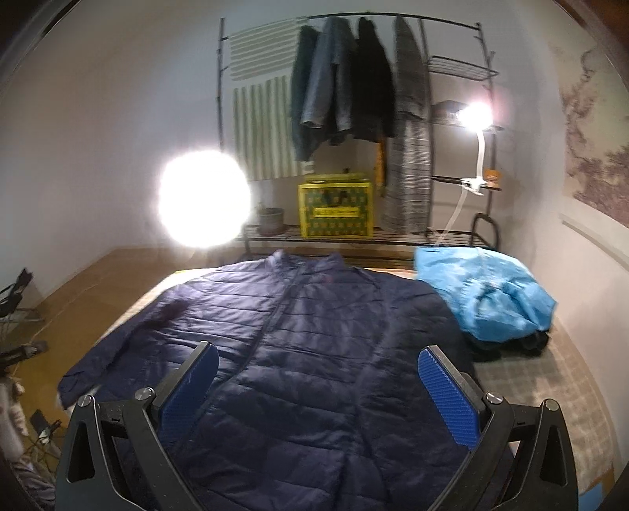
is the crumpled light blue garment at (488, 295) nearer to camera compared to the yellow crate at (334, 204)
Yes

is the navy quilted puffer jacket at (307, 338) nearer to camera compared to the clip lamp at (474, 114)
Yes

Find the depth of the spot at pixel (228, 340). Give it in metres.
0.422 m

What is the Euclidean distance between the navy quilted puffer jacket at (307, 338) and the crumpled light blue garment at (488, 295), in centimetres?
36.9 cm

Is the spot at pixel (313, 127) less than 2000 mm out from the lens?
Yes

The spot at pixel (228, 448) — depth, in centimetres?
22.9 cm

